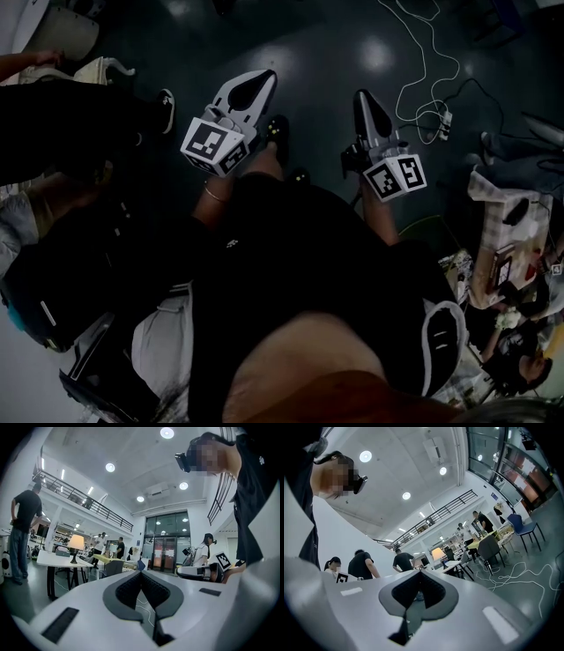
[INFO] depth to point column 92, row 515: 2.95 metres.
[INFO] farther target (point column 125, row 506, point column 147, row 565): Point column 125, row 506.
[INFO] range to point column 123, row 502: 5.01 metres.
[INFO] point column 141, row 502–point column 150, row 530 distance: 2.60 metres.
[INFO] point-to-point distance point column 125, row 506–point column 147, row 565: 4.93 metres.
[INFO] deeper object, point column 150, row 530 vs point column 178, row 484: Point column 150, row 530.
